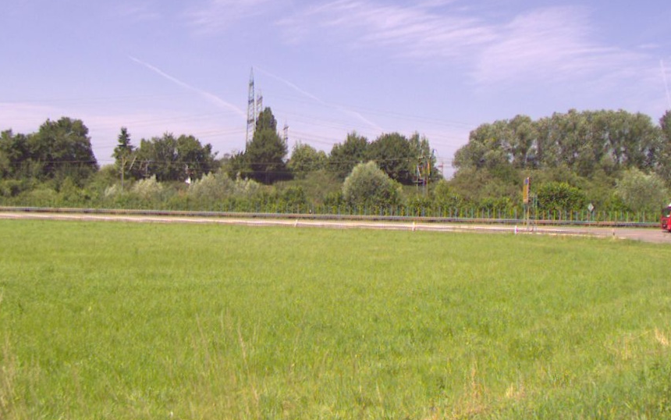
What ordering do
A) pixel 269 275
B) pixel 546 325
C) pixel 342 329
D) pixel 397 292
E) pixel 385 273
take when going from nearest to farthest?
pixel 342 329, pixel 546 325, pixel 397 292, pixel 269 275, pixel 385 273

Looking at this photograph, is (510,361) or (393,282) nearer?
(510,361)

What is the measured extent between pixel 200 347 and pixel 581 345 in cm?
754

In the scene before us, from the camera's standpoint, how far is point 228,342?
14.1 meters

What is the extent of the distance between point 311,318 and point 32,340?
6.30 meters

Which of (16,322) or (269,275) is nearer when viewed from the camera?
(16,322)

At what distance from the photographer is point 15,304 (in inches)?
670

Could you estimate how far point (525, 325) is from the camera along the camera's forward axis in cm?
1858

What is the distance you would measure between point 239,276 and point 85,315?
30.6 feet

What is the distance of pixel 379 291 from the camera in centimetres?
2187

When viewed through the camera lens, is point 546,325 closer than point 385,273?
Yes

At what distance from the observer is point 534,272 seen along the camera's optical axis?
31356 millimetres

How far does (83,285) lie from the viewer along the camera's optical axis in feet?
69.3

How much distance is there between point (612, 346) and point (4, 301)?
519 inches

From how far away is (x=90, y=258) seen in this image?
103 feet

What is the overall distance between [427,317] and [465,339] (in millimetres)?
2147

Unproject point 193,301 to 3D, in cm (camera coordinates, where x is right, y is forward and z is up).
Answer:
(-348, 1870, -217)

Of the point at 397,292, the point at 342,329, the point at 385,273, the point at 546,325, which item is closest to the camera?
the point at 342,329

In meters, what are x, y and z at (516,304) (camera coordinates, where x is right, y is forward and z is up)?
(4.80, 21.41, -2.43)

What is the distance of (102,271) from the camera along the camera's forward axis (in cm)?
2483

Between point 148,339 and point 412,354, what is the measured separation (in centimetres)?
492

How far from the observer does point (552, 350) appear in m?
14.9

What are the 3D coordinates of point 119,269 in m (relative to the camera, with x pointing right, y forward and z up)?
(-7.71, 27.00, -2.05)
